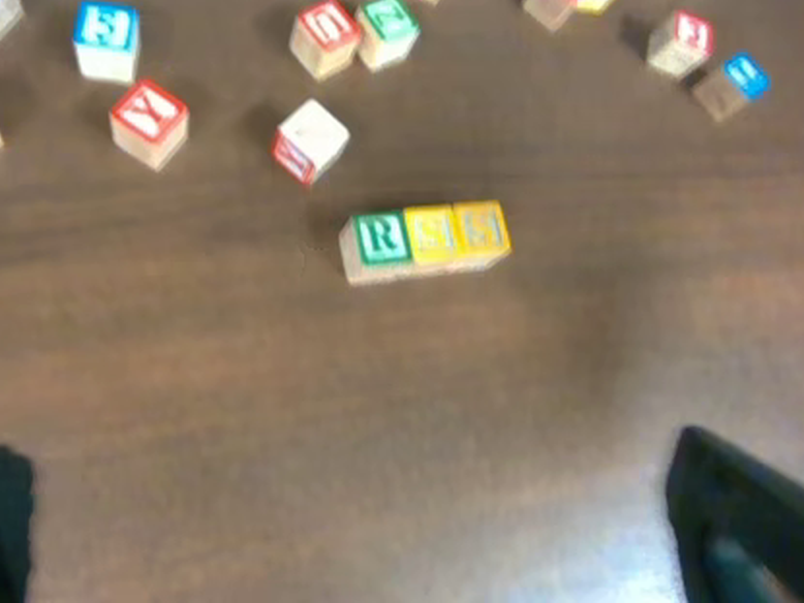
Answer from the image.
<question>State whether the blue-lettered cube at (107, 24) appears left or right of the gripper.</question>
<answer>left</answer>
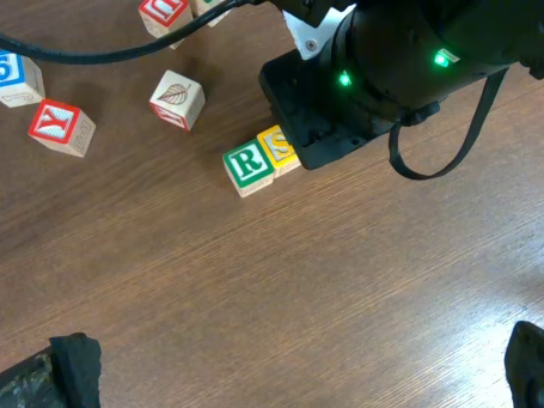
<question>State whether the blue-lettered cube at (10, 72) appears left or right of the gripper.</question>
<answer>left</answer>
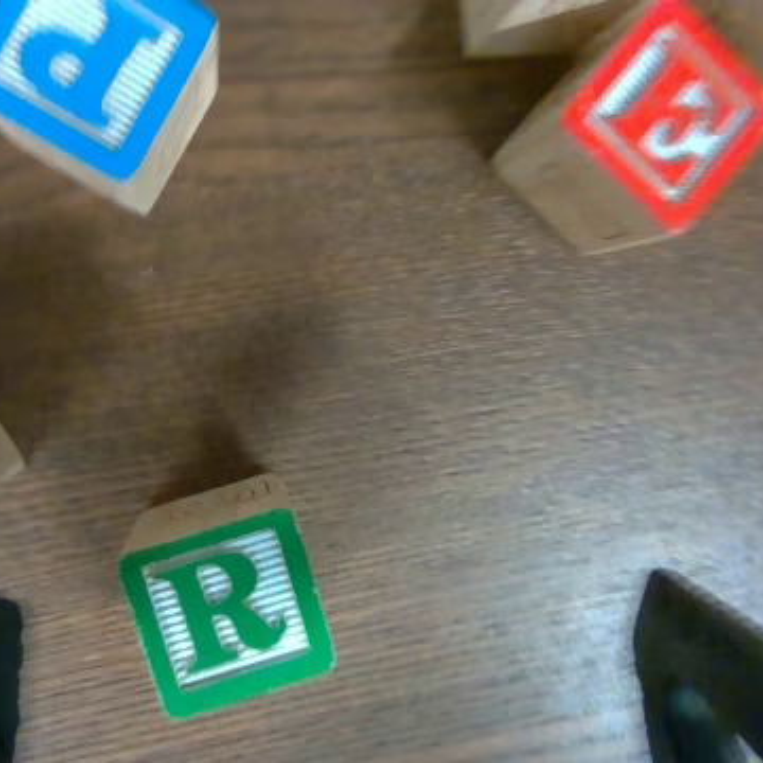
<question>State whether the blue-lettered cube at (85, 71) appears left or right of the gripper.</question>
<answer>left</answer>
